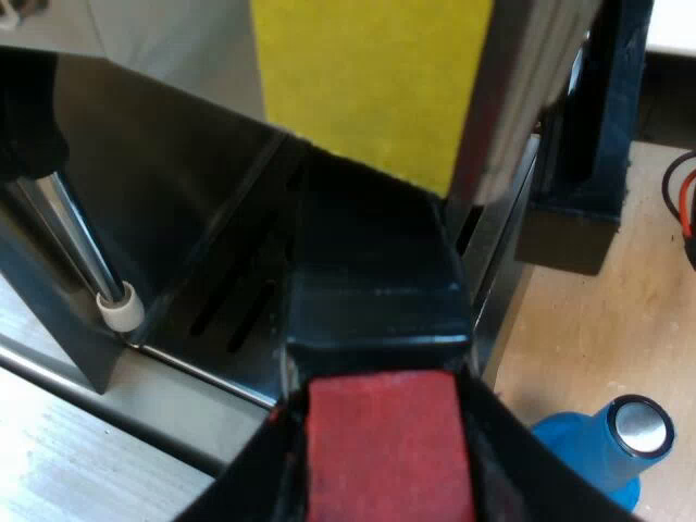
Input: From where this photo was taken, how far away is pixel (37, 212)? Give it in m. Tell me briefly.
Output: Seen from the camera, pixel (37, 212) lies at a depth of 0.176 metres.
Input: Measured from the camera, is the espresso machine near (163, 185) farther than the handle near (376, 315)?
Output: Yep.
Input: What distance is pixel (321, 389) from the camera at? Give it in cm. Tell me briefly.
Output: The range from the camera to pixel (321, 389) is 8.7 centimetres.
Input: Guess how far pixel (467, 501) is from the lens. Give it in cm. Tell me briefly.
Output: From the lens, pixel (467, 501) is about 8.3 centimetres away.
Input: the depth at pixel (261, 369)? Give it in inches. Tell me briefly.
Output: In camera coordinates, pixel (261, 369) has a depth of 9.7 inches.
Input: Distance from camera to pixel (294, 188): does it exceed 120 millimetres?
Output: Yep.
